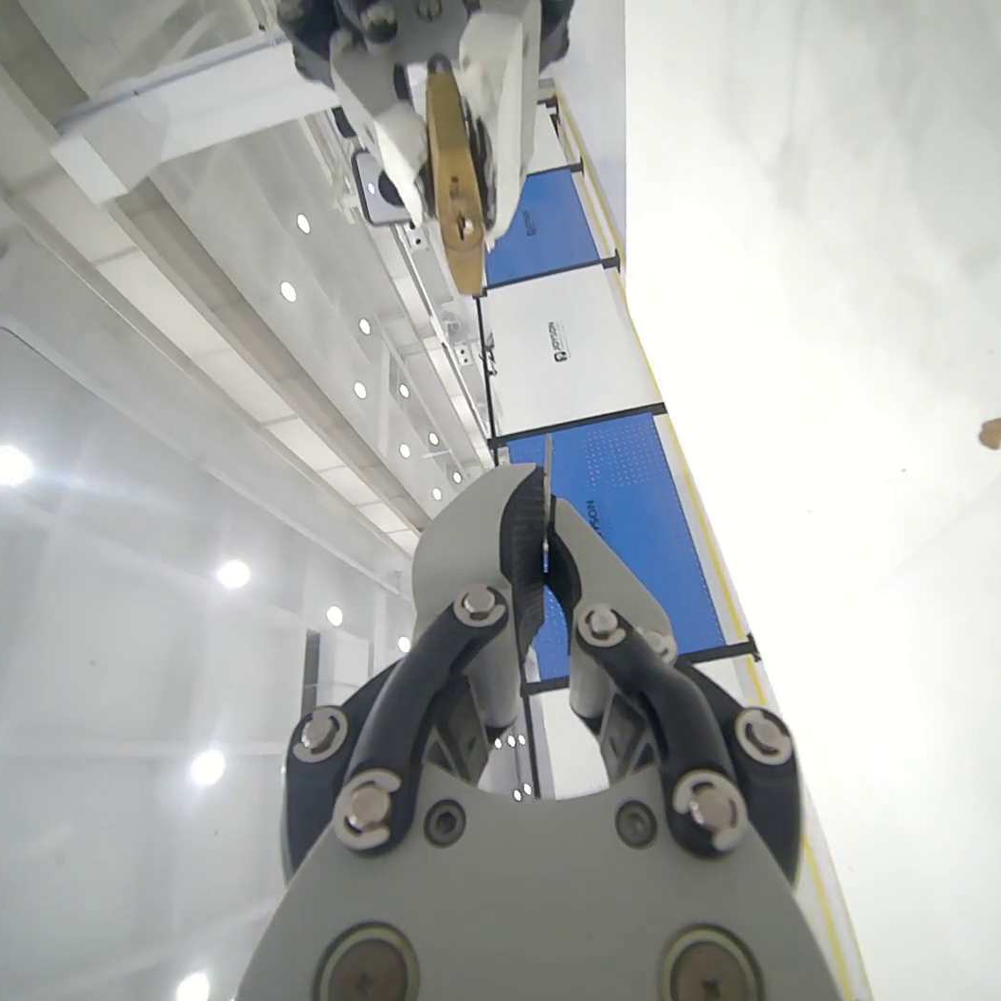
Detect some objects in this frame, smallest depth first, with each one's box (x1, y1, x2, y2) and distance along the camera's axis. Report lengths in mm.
1. white partition panel: [534, 688, 609, 799]; 1916 mm
2. white partition panel: [697, 658, 755, 703]; 2031 mm
3. blue partition panel: [509, 414, 725, 680]; 2538 mm
4. white partition panel: [482, 265, 658, 434]; 2943 mm
5. blue partition panel: [486, 170, 598, 285]; 3485 mm

